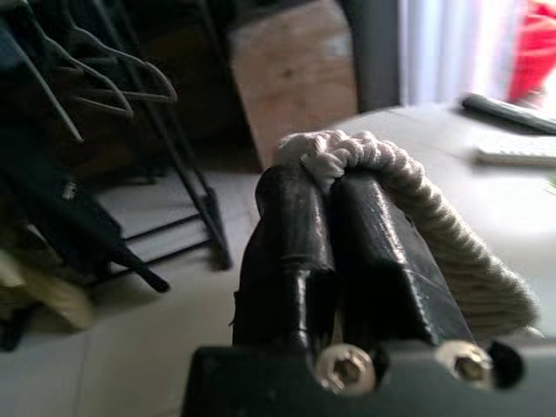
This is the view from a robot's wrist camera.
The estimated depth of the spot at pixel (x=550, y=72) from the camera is 123 cm.
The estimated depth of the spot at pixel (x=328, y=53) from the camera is 107 cm.
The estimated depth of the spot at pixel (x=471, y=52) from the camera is 90 cm.
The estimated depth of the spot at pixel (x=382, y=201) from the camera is 7 cm.
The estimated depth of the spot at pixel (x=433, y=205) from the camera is 9 cm.
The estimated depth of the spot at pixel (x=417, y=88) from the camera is 107 cm.
